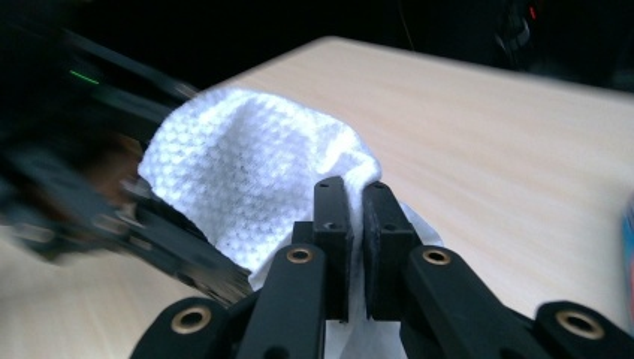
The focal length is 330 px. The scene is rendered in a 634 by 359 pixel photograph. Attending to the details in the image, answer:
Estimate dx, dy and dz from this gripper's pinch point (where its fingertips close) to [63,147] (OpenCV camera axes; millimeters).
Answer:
(-111, -22, 18)

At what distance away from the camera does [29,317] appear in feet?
0.806

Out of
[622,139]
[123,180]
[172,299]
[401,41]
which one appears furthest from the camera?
[401,41]

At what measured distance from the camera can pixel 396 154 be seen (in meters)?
0.332

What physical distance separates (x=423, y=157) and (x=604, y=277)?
0.534 feet

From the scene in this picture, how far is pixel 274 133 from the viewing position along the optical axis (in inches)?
4.35

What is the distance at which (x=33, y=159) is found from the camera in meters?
0.117

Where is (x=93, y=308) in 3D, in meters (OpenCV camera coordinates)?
(-0.169, 0.097, 0.244)

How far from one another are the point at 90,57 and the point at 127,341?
0.186 meters

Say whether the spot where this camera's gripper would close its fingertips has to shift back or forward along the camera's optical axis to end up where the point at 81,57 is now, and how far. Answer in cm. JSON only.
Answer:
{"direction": "forward", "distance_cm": 2.5}

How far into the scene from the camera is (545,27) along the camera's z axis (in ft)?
4.256

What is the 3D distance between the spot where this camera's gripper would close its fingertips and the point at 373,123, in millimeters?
286

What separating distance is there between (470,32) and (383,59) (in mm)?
1068

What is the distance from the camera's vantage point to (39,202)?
114mm

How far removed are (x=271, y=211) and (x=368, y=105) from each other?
1.100 ft

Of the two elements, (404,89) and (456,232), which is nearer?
(456,232)

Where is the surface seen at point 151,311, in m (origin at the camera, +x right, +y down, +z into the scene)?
(-0.120, 0.096, 0.236)

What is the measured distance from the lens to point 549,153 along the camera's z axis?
0.303m

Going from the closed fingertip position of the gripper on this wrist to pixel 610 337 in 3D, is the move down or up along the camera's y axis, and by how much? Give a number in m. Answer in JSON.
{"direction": "down", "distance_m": 0.016}

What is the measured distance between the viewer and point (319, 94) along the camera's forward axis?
1.484ft

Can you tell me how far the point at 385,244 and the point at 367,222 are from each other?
0.050 ft

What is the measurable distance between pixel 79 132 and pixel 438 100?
0.371 metres

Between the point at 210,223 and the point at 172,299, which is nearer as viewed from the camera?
the point at 210,223

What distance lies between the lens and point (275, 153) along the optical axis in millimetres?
109

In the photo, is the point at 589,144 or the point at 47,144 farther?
the point at 589,144

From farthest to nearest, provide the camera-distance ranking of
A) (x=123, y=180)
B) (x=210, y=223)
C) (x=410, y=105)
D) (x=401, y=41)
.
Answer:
(x=401, y=41)
(x=410, y=105)
(x=123, y=180)
(x=210, y=223)

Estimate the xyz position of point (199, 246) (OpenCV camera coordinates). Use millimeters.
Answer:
(-42, 24, 118)
